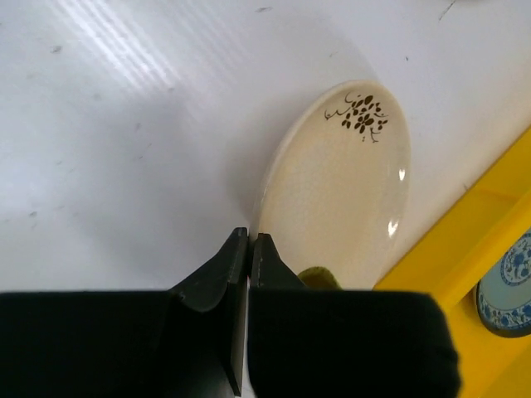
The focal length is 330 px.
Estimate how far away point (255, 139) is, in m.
0.203
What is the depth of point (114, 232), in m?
0.190
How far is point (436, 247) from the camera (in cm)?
24.5
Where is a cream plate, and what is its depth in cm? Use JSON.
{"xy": [330, 203], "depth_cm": 20.6}
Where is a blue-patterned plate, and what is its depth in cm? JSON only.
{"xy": [504, 289], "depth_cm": 30.7}
